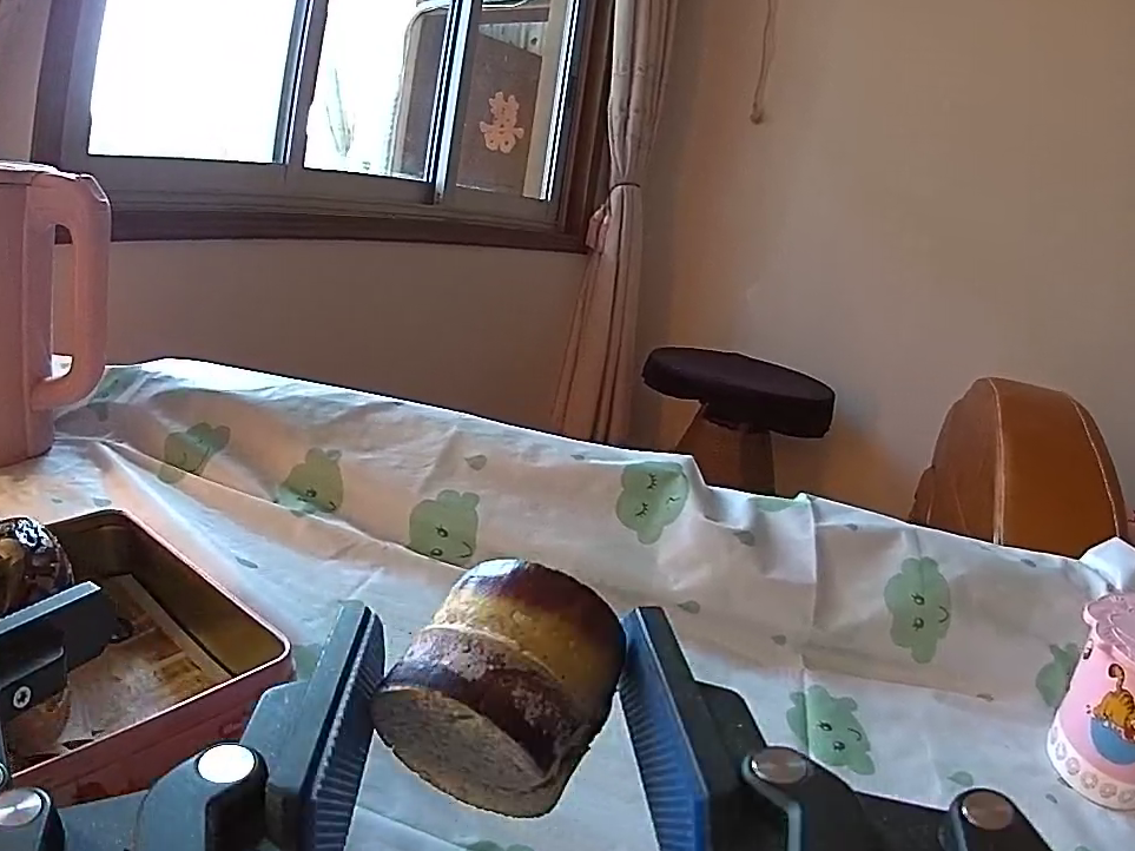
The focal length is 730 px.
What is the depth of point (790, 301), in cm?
230.7
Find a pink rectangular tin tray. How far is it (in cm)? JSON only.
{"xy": [205, 640], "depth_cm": 29.9}
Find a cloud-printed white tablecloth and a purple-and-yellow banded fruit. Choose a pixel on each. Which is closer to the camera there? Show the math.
Cloud-printed white tablecloth: at (783, 605), depth: about 36.9 cm
Purple-and-yellow banded fruit: at (500, 705), depth: about 9.4 cm
Compare the depths: 9.4 < 36.9
Closer: purple-and-yellow banded fruit
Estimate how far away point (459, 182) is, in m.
1.987
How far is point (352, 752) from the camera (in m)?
0.092
